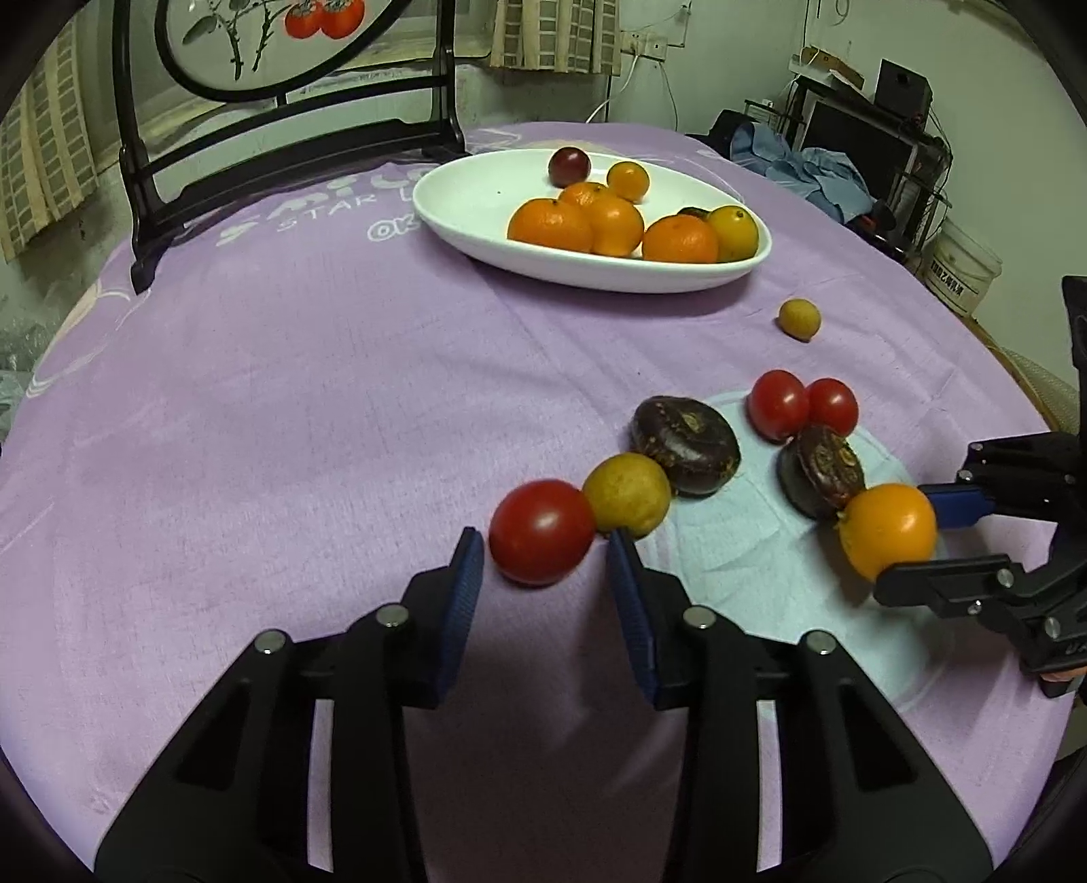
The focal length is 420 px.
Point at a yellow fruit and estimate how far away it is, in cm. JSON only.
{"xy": [628, 492], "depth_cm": 11.9}
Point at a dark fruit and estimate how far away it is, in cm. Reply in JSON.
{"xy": [692, 443], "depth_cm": 13.4}
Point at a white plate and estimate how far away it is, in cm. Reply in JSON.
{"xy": [466, 200], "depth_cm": 27.8}
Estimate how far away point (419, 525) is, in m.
0.126
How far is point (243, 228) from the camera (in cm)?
26.8
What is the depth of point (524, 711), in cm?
9.3
